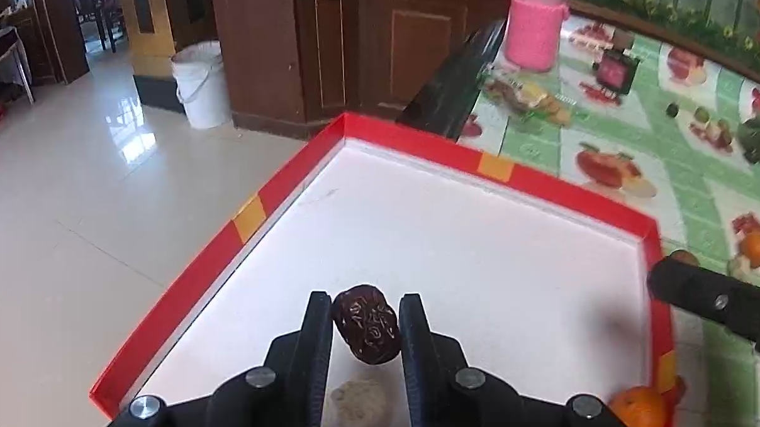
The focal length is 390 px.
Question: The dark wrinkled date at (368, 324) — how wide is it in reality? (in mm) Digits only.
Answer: 18

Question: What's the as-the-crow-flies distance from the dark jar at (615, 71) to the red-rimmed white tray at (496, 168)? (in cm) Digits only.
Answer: 35.3

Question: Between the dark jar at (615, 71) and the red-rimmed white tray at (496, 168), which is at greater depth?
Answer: dark jar

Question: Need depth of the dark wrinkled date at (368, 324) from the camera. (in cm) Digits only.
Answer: 11.6

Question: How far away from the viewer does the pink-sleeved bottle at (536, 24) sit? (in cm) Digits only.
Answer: 44.6

